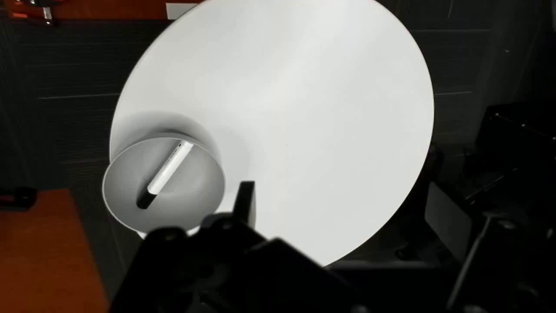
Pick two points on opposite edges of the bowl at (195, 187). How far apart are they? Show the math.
Physical size ≈ 17.1 cm
Edges: (102, 188), (224, 177)
Size in pixels = √((224 − 102)² + (188 − 177)²) = 122 px
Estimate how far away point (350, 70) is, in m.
0.535
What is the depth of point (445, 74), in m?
1.441
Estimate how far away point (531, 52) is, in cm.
150.5
